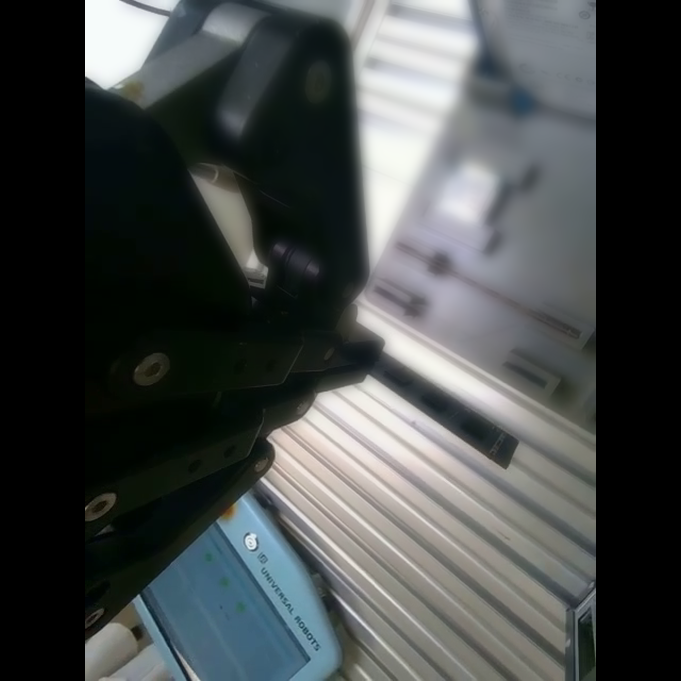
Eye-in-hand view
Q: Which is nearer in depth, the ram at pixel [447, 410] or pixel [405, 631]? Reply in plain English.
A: It's the ram at pixel [447, 410].
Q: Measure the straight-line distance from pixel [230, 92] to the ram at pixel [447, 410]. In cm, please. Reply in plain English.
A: It's about 11cm.
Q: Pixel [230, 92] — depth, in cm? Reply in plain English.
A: Maybe 7cm.
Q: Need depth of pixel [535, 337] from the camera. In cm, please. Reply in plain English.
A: Approximately 28cm.
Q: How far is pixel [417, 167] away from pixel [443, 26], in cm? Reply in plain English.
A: About 10cm, straight-line.
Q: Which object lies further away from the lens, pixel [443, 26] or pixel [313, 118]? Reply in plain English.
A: Pixel [443, 26] is the more distant one.
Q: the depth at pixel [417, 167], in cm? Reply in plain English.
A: Looks like 33cm.
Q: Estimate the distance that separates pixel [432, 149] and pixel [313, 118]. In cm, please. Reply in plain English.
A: About 27cm apart.
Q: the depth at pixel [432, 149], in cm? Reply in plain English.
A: That's 31cm.
